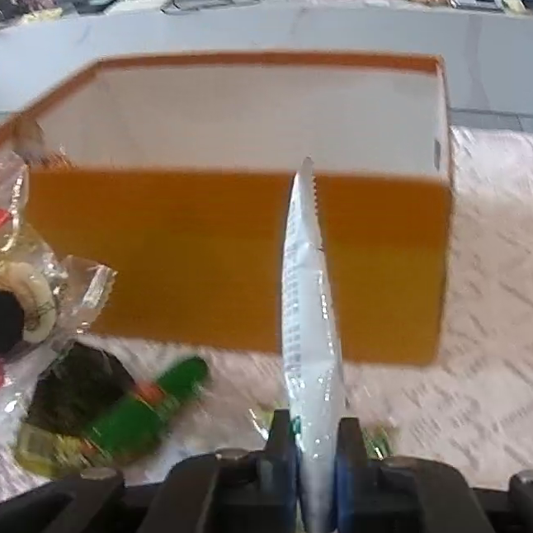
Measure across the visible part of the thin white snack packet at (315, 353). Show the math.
Real span ≈ 1.3 cm
Opposite edges: (282, 356), (340, 351)
Span in pixels = √((340 − 282)² + (356 − 351)²) = 58 px
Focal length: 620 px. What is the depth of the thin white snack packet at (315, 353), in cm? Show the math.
Depth = focal length × real span / span in pixels = 620 × 1.3 / 58 = 13.9 cm
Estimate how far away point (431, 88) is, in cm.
45.6
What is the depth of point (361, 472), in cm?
10.1
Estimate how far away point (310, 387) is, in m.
0.12
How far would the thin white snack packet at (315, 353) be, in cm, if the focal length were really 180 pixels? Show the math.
Depth = focal length × real span / span in pixels = 180 × 1.3 / 58 = 4.0 cm
